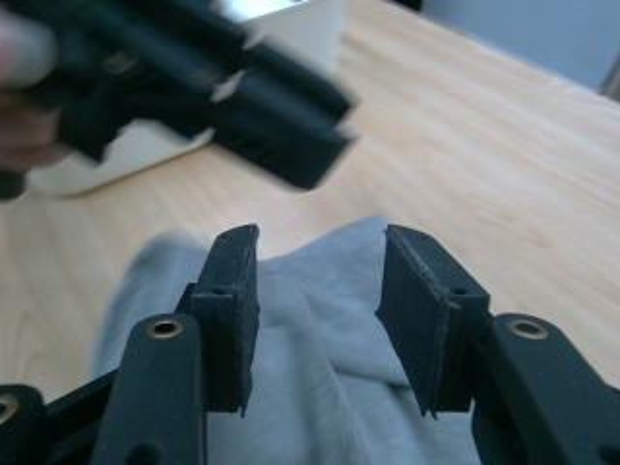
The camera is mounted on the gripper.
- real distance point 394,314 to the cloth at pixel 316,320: 12.7 cm.
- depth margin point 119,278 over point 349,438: 7.3 cm.
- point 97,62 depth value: 10.0 cm.
